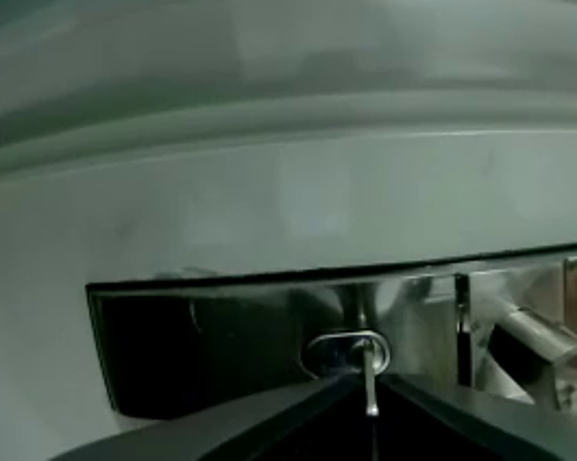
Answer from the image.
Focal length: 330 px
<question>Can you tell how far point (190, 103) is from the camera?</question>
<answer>~0.152 metres.</answer>
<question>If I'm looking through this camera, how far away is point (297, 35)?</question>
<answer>~0.146 metres.</answer>
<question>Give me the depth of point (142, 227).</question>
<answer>~0.150 metres.</answer>
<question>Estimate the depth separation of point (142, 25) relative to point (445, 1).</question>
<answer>~0.023 metres.</answer>
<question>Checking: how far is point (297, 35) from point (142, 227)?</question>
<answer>~0.116 metres.</answer>
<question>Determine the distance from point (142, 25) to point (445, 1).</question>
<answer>~0.160 metres.</answer>
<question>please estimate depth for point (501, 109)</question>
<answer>~0.129 metres.</answer>
